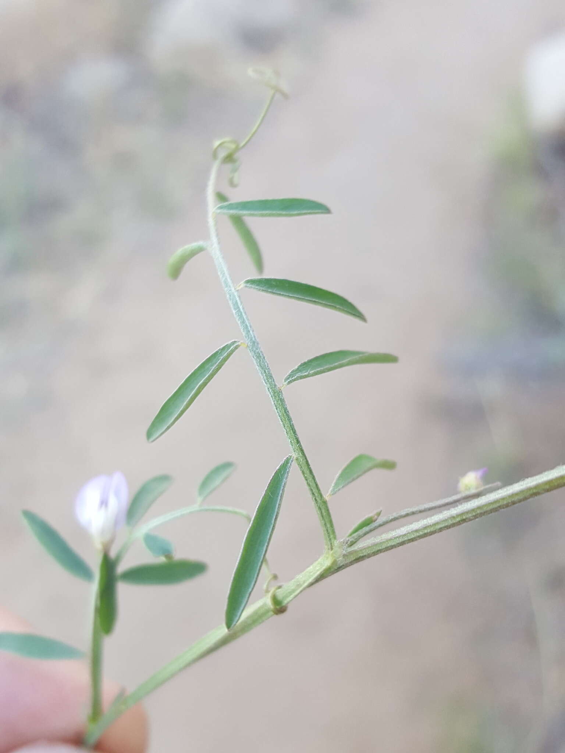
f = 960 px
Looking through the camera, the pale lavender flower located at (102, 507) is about 10.3 centimeters away.
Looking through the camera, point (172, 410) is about 8.8 centimeters away.
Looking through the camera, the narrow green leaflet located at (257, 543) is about 8.5 centimeters away.
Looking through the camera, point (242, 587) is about 8.5 centimeters away.
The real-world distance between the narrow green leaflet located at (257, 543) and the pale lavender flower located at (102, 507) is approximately 2.4 centimeters.
